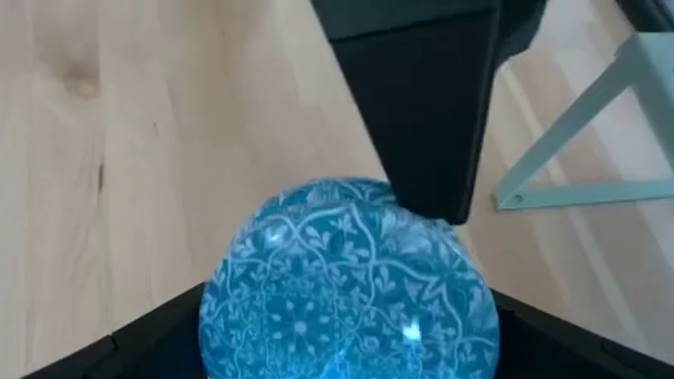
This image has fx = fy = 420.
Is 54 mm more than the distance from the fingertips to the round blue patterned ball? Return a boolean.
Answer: True
